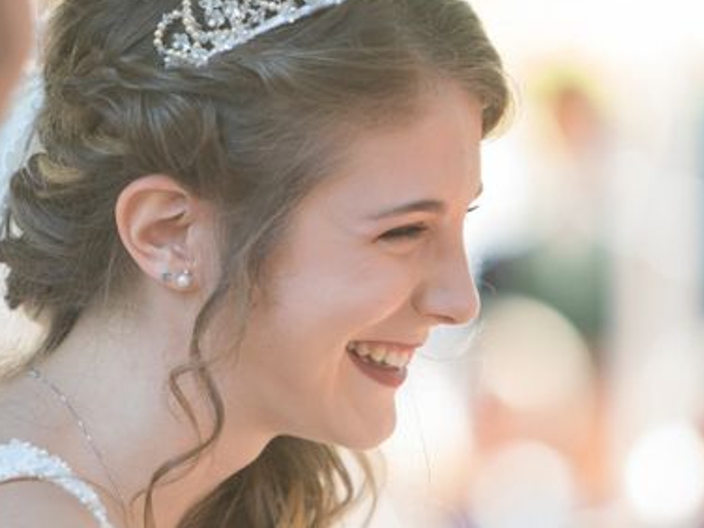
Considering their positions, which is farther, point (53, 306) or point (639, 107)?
point (639, 107)

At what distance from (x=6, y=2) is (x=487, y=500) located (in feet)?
15.1

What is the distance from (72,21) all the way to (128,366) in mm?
425

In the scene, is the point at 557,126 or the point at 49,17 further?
the point at 557,126

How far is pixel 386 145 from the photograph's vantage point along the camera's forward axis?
214 centimetres

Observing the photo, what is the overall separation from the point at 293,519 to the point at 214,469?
0.29 meters

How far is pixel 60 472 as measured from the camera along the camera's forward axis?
81.2 inches

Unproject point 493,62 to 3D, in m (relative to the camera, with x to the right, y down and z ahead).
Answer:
(0.17, -0.25, 2.29)

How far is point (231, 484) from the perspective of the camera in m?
2.48

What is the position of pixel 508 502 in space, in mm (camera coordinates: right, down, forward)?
(475, 726, 5588)

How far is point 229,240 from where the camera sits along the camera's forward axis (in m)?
2.13

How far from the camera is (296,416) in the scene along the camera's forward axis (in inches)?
85.4

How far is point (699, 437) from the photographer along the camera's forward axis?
4.57m

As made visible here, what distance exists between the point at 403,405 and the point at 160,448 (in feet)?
6.60

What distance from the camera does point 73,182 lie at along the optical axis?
2222 mm

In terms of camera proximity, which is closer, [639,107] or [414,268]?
[414,268]

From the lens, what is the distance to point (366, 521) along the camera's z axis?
2.63 metres

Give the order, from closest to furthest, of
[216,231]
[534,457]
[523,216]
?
[216,231], [534,457], [523,216]

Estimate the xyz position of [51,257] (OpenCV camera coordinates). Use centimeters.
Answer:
(-37, -1, 226)

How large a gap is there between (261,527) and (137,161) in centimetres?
59

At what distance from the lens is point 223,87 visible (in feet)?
7.04

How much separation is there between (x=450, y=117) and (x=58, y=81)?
478 mm

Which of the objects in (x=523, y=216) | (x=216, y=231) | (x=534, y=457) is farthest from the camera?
(x=523, y=216)
